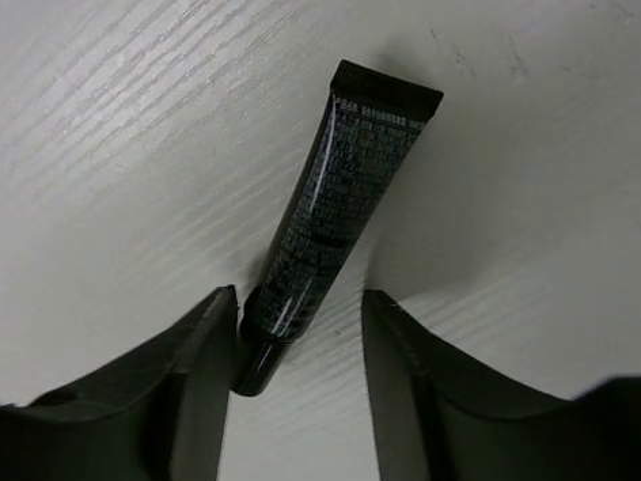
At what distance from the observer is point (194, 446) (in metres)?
0.099

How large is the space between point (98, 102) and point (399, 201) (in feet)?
0.269

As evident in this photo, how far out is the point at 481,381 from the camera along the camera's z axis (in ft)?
0.270

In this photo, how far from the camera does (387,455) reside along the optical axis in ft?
0.373

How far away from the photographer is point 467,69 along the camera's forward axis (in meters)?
0.119

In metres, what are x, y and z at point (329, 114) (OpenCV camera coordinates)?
(0.002, -0.027, 0.114)

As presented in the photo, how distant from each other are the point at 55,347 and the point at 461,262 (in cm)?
13.5

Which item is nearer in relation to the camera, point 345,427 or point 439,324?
point 439,324

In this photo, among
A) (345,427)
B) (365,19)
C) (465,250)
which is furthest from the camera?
(345,427)

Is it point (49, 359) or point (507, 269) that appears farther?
point (49, 359)

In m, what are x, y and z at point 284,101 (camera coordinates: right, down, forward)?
(-0.009, -0.034, 0.128)

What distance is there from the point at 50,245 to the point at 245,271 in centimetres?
6.1

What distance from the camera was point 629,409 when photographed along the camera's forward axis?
1.33 inches

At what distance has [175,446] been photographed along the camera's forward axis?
0.279 feet

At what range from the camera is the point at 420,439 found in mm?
78

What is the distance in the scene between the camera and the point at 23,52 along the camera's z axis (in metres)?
0.132

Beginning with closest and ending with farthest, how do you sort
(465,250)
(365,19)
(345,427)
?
(365,19) < (465,250) < (345,427)

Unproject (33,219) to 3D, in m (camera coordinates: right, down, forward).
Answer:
(-0.086, -0.006, 0.155)

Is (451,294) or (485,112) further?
(451,294)

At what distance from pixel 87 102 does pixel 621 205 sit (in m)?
0.135

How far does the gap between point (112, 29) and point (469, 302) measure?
0.115 m

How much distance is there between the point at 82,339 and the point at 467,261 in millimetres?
125

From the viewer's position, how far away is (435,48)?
11.8 centimetres
